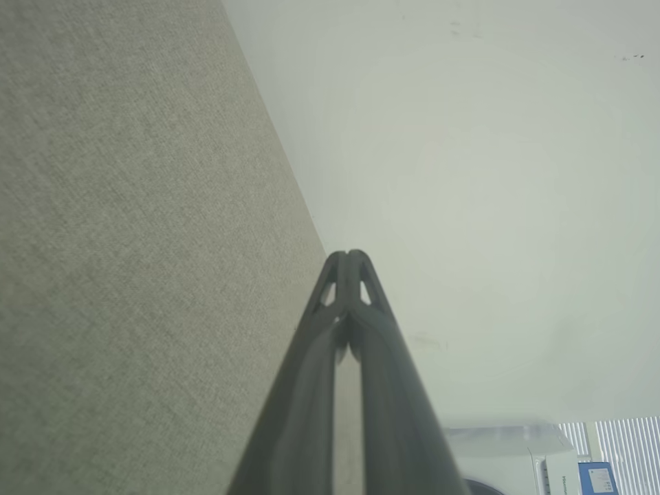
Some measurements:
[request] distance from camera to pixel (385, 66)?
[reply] Approximately 20.0 inches
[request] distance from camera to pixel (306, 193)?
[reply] Approximately 26.0 inches
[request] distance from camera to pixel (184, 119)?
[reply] Approximately 9.3 inches
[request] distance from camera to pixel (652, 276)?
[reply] Approximately 26.9 inches
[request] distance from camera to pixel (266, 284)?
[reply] Approximately 12.0 inches
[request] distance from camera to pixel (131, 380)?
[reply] Approximately 6.7 inches
